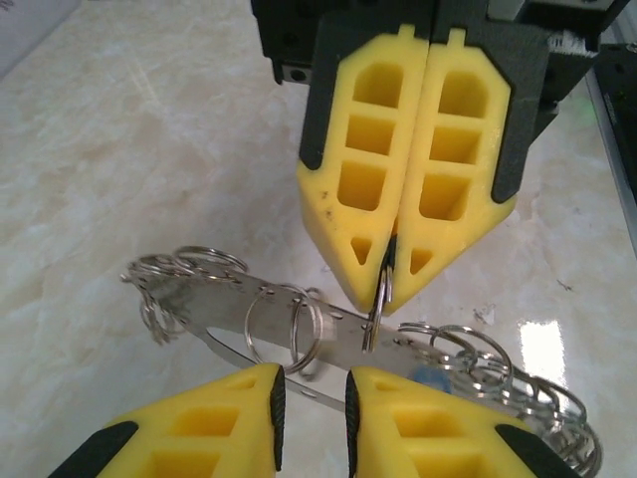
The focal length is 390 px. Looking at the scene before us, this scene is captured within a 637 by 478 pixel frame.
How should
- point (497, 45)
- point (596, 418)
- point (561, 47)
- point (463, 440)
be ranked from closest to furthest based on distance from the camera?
point (463, 440) → point (497, 45) → point (561, 47) → point (596, 418)

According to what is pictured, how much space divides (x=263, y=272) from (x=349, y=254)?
21.7 cm

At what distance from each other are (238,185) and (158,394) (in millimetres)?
185

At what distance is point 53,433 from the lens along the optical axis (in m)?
0.25

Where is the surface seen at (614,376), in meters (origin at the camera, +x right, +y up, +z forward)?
(0.181, -0.080, 0.231)

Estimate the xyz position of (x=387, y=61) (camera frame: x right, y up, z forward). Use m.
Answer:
(0.017, 0.041, 0.088)

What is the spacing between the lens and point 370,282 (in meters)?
0.09

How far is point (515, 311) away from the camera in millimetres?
261

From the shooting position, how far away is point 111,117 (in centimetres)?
44.1

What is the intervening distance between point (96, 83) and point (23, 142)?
116mm

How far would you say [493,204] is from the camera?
0.286 ft

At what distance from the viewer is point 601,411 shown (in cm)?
22.2

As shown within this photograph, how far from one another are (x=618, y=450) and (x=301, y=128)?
340mm

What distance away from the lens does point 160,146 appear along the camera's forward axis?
400 millimetres

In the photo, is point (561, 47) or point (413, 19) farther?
point (561, 47)

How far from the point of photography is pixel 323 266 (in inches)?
11.74

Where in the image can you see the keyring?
[296, 337]

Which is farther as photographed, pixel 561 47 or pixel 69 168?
pixel 69 168
